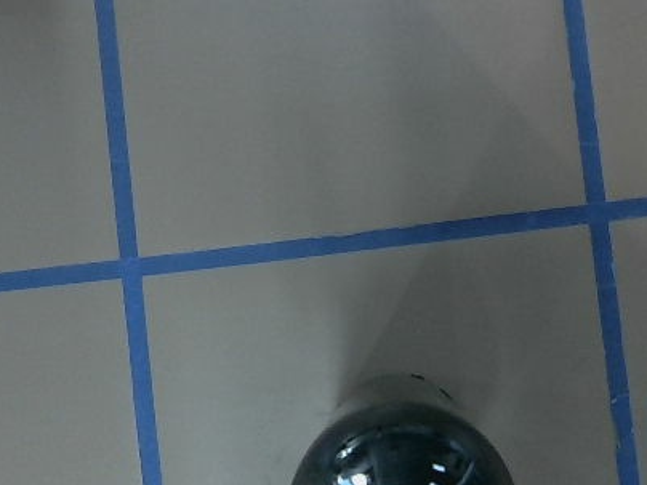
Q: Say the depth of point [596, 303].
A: I'd estimate 36.8 centimeters.
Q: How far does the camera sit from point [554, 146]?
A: Roughly 37.7 centimeters.
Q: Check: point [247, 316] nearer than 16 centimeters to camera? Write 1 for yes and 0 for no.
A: 0
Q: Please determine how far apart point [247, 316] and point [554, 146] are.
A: 18.0 centimeters
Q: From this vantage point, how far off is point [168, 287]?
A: Estimated at 38.8 centimeters.
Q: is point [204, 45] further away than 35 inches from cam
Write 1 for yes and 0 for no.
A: 0
